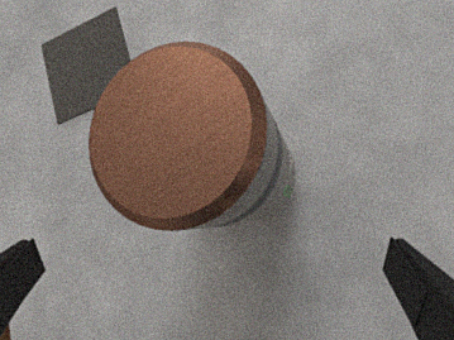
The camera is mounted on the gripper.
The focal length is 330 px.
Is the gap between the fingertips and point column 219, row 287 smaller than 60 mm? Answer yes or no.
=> No.
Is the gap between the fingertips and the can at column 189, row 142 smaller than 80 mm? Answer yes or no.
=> Yes.
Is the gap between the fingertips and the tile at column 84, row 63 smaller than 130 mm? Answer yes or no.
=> No.
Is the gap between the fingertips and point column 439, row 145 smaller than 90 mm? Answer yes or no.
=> No.
